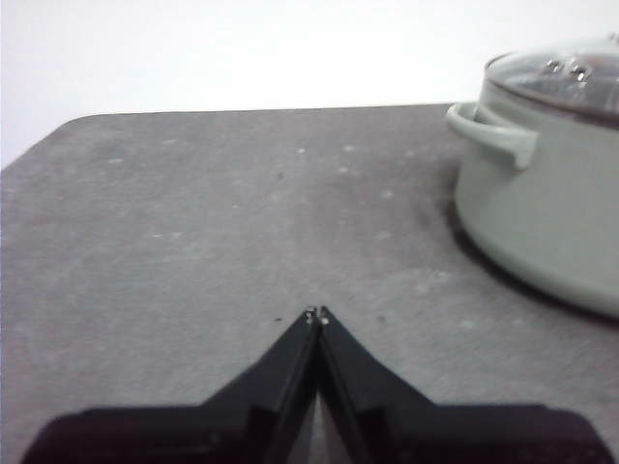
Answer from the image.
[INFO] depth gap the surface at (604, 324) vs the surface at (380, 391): 21.8 centimeters
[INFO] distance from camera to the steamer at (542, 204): 28.2 centimeters
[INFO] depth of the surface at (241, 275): 35.7 centimeters
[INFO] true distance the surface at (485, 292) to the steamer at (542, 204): 8.3 centimeters
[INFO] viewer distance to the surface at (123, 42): 69.6 centimeters
